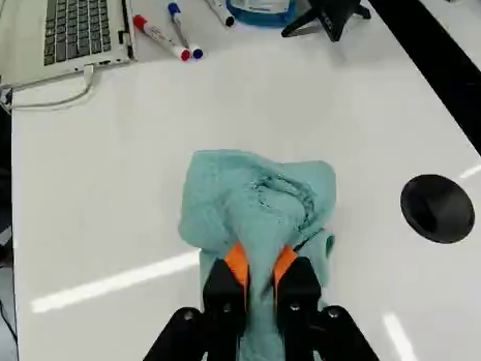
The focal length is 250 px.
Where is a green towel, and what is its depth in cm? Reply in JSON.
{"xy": [258, 202], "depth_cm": 15.2}
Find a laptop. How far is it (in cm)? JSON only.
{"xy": [83, 12], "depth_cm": 39.3}
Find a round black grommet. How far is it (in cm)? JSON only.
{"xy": [436, 208], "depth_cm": 30.5}
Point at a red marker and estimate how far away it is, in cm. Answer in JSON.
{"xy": [159, 35], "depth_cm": 37.7}
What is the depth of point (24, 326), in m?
0.25
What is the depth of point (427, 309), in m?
0.27
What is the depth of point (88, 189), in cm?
30.7
